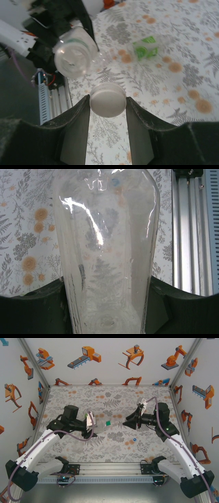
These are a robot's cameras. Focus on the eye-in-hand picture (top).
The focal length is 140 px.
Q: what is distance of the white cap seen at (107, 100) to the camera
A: approximately 5.3 in
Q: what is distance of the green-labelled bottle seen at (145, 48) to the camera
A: approximately 17.9 in
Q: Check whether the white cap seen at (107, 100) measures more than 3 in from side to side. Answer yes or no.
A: no
